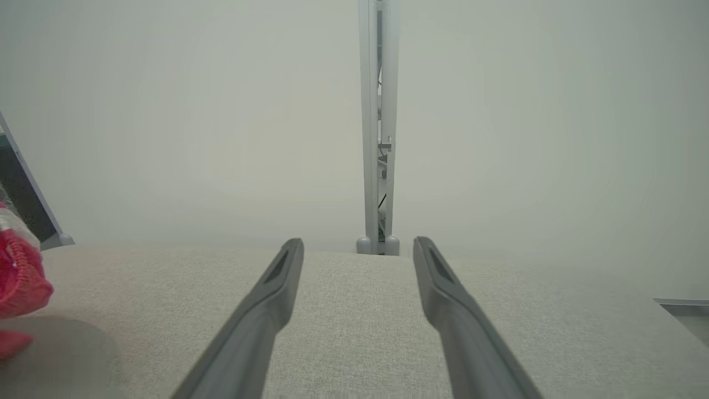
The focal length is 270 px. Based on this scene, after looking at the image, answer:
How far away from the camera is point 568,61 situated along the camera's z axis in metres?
0.502

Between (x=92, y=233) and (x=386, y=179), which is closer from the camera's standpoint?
(x=386, y=179)

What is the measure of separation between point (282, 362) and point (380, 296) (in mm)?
137

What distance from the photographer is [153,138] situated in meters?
0.672

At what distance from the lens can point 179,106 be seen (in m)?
0.632

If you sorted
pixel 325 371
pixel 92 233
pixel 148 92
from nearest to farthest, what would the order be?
pixel 325 371
pixel 148 92
pixel 92 233

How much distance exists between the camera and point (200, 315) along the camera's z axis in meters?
0.314

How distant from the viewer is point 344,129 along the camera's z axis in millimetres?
620

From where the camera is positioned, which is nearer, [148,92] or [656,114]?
[656,114]

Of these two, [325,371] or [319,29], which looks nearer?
[325,371]

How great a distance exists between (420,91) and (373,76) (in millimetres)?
104

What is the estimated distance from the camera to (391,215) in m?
0.708

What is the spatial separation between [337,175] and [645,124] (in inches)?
25.68

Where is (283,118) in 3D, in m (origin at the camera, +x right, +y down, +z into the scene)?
(-0.159, -0.234, 0.623)

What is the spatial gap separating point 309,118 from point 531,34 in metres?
0.464

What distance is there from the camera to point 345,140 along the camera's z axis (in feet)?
2.067

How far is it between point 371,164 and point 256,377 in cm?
61.6

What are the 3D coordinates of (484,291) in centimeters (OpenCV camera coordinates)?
(16.7, 9.0, 34.6)

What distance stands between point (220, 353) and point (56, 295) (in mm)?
488

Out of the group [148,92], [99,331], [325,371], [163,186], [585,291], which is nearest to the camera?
[325,371]

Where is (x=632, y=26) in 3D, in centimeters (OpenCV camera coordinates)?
(50.4, -35.2, 45.6)

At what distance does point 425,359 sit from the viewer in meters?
0.256

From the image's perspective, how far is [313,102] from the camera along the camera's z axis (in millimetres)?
602
